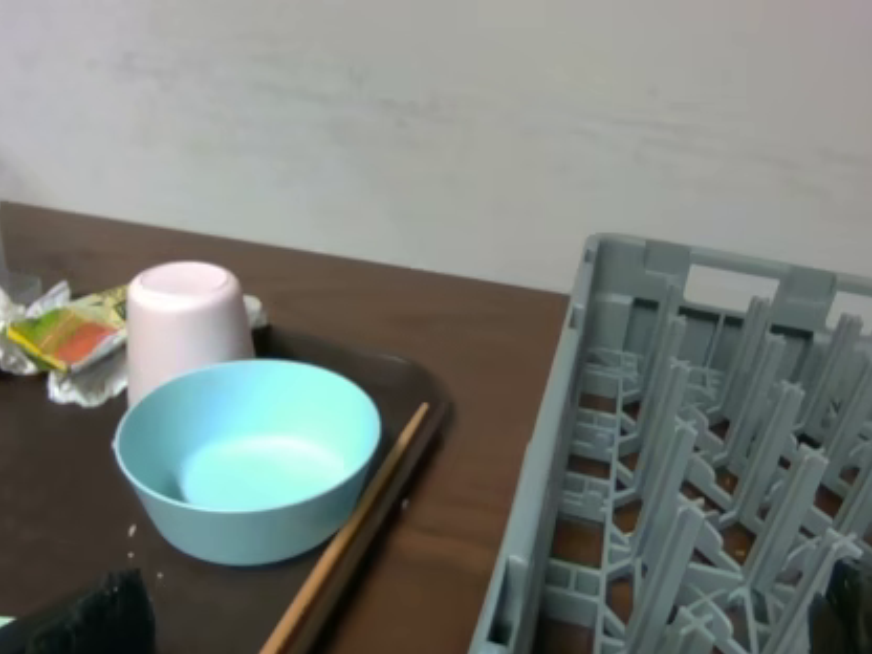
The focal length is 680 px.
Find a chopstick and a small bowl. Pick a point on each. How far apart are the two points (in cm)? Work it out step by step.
Chopstick: pixel (290, 619), depth ~ 27.4 cm
Small bowl: pixel (248, 441), depth ~ 37.2 cm
Offset across the image ~ 7.9 cm
Depth offset = 37.2 - 27.4 = 9.8 cm
Distance = sqrt(offset across the image**2 + depth offset**2) = sqrt(7.9**2 + 9.8**2) = 12.6 cm
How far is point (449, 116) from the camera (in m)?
0.56
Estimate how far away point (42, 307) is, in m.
0.40
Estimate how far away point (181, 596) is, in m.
0.28
